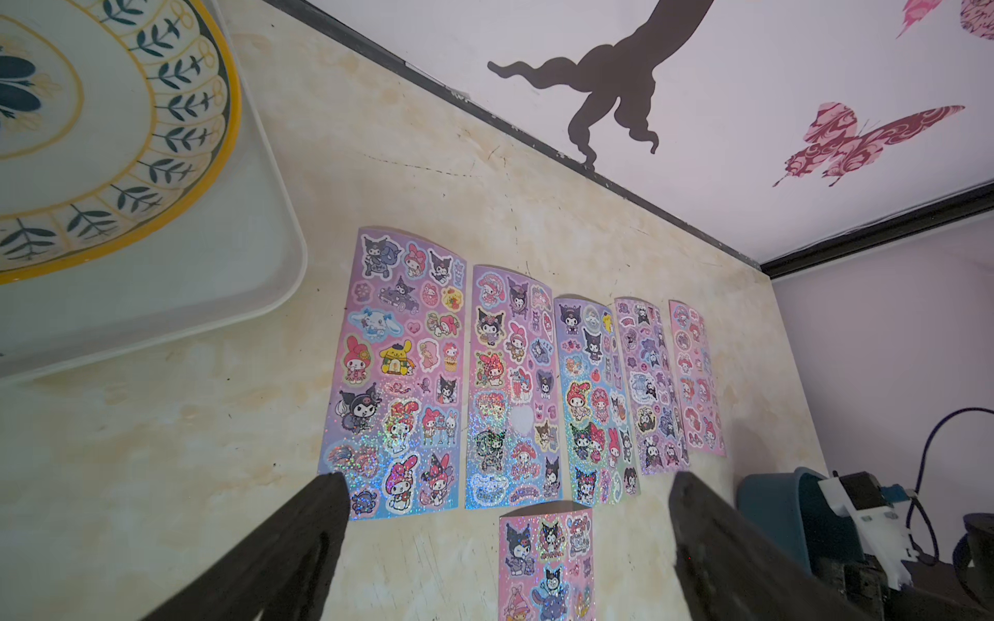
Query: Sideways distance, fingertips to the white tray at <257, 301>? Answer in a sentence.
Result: Laterally, the white tray at <257, 301> lies away from the gripper tips by 5.3 in left.
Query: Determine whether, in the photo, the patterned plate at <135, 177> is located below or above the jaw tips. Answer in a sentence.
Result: The patterned plate at <135, 177> appears above the jaw tips in the photo.
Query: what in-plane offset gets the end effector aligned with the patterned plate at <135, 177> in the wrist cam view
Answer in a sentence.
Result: In its own frame, the gripper should go toward the patterned plate at <135, 177> by 7.0 in left and 2.4 in up.
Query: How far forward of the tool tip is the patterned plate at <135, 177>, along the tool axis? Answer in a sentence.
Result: Counting only the direction the gripper points, the patterned plate at <135, 177> is ahead of the jaw tips by 4.5 in.
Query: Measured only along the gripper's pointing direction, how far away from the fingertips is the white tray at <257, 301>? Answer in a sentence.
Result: The approach-axis offset between the TCP and the white tray at <257, 301> is 4.3 in.
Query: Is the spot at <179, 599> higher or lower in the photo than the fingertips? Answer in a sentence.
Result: In the photo, the spot at <179, 599> appears lower than the fingertips.
